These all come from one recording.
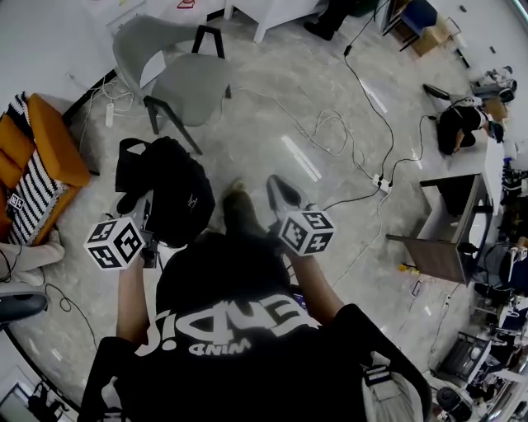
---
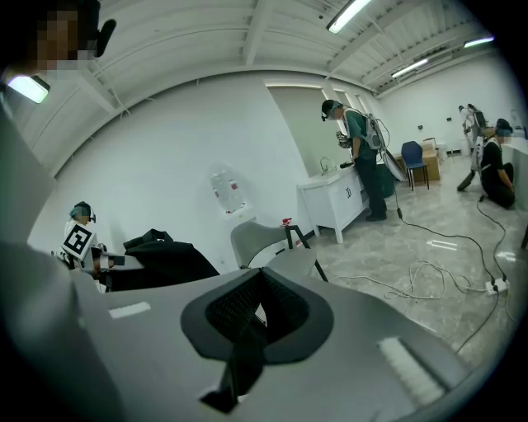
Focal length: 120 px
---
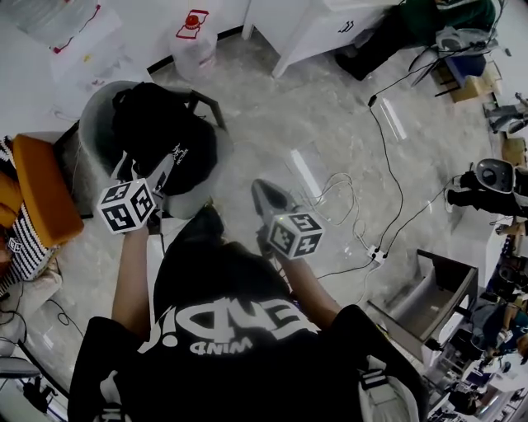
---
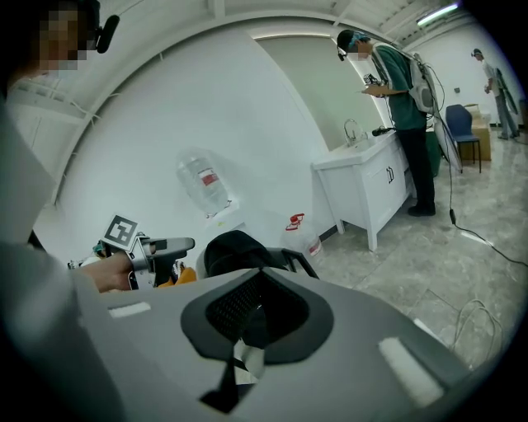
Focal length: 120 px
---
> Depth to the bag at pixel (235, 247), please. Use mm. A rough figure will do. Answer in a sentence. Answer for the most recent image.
Its depth is about 486 millimeters.
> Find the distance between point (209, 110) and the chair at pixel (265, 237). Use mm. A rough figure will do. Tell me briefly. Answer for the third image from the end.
Around 1636 millimeters.
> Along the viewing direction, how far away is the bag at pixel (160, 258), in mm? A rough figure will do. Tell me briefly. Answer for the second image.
221 millimeters.
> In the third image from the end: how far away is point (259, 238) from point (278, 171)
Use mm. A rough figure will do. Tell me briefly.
~946 millimeters
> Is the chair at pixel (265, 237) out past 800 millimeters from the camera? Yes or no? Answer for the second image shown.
Yes
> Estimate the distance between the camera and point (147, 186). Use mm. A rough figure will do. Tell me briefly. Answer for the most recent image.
About 888 millimeters.
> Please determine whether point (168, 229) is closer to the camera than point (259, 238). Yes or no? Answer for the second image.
No
